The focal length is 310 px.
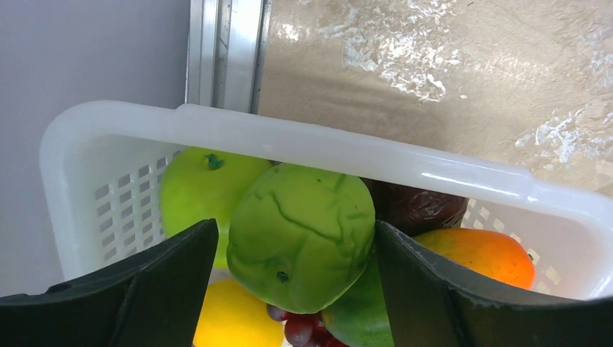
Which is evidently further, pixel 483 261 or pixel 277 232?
pixel 483 261

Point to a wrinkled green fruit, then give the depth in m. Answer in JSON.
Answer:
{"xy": [300, 235], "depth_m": 0.120}

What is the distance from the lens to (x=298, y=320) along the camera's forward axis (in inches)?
8.56

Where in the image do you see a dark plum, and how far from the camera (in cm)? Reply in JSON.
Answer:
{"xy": [416, 206], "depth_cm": 17.9}

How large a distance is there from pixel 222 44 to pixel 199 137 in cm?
12.3

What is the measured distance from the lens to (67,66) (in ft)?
0.46

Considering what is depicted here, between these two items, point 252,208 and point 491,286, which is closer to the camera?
point 491,286

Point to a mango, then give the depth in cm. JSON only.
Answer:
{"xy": [477, 253], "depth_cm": 15.5}

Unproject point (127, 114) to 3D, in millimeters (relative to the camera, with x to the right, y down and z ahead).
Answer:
(-72, -24, 121)

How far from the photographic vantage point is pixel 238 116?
0.392 feet

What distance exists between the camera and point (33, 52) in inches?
4.86

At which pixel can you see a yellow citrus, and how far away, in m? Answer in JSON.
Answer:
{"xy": [235, 318], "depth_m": 0.246}

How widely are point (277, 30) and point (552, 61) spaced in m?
0.18

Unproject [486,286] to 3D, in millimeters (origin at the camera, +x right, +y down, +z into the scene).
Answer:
(42, 27, 75)

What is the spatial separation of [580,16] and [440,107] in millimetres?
92

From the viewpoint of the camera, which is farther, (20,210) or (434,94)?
(434,94)

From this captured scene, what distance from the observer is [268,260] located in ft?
0.40

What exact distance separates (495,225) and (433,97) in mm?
93

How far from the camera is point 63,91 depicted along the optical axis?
0.14 m

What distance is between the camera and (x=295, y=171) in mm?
131

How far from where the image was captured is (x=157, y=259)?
0.303 ft
